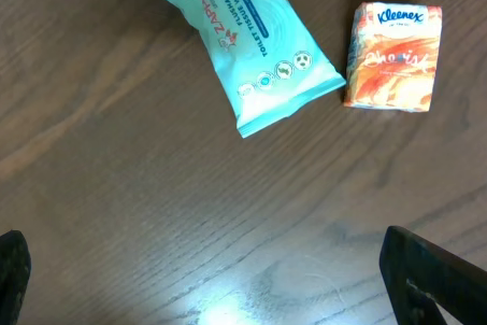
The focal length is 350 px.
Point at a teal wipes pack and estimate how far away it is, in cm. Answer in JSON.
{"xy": [274, 70], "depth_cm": 25.1}
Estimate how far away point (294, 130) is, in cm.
27.4
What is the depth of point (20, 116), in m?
0.296
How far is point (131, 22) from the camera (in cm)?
28.9
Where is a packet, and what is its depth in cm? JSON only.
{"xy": [397, 28], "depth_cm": 23.9}
